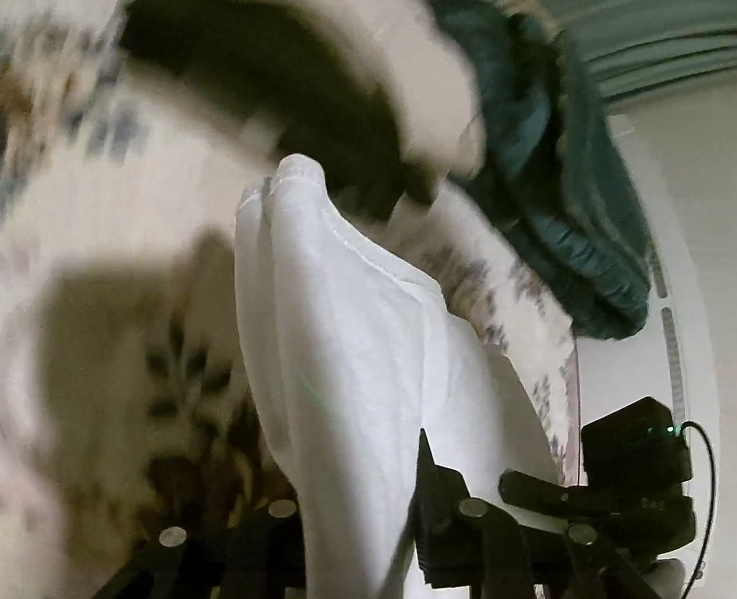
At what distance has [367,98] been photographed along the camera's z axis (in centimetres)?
22.4

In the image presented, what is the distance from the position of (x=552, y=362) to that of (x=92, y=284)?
0.850m

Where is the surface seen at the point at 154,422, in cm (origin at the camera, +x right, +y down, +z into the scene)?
(-13.8, 7.5, 19.3)

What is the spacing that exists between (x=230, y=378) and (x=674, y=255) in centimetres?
132.3

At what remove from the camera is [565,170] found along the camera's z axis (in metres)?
0.438

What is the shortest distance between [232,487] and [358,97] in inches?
11.18

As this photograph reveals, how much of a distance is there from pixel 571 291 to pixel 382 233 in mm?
614

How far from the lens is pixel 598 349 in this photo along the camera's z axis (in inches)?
37.98

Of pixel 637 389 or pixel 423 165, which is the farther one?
pixel 637 389

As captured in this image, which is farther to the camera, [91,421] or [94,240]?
[94,240]

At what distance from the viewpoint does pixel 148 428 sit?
18.8cm

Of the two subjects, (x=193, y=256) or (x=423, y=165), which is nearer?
(x=193, y=256)

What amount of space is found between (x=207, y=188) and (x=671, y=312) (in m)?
1.239

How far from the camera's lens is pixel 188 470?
0.199 meters

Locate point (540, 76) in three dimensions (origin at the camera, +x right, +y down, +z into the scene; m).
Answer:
(0.288, -0.393, 0.486)

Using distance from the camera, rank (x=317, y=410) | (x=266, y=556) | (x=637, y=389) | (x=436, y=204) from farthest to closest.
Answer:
(x=637, y=389) → (x=436, y=204) → (x=317, y=410) → (x=266, y=556)

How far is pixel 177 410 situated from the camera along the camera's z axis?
0.206 metres

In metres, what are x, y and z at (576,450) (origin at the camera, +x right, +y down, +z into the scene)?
(0.598, 0.414, 0.841)

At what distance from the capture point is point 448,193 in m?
0.550

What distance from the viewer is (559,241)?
617 millimetres

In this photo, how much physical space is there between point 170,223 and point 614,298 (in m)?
0.916

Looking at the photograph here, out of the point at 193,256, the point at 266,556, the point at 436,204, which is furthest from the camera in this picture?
the point at 436,204

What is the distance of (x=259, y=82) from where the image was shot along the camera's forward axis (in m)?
0.205
